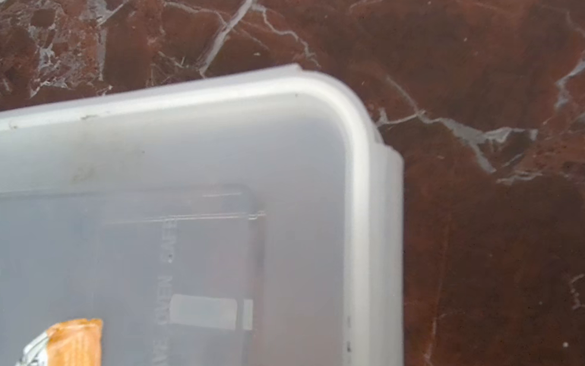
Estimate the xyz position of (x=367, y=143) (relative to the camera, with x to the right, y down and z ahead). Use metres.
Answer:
(0.018, -0.008, 0.098)

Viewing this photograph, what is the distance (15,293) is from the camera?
0.437 feet

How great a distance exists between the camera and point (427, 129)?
18.0 cm

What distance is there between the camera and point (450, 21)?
190 mm

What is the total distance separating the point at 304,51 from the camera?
0.21 metres

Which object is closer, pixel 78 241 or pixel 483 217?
pixel 78 241

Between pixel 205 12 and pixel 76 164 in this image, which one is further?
pixel 205 12

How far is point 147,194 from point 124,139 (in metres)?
0.02

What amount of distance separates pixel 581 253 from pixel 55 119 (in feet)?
0.63

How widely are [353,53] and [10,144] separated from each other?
0.481 feet

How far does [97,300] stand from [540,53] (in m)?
0.19

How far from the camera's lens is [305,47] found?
8.16 inches

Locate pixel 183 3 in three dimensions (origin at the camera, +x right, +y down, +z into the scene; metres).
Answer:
(-0.061, -0.092, 0.238)

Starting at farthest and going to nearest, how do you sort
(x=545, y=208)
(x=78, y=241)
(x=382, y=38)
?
(x=382, y=38)
(x=545, y=208)
(x=78, y=241)

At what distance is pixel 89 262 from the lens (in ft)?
0.42

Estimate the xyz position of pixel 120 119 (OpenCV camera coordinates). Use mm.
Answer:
(-56, -18, 132)

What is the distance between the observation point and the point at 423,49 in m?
0.19

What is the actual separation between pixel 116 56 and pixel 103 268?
154 mm

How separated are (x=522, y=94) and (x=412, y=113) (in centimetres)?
4.3

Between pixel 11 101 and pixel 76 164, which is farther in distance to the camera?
pixel 11 101

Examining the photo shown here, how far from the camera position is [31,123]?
0.14 meters

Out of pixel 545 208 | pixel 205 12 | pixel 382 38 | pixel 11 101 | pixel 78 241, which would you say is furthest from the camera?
pixel 11 101

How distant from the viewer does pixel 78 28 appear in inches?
10.13
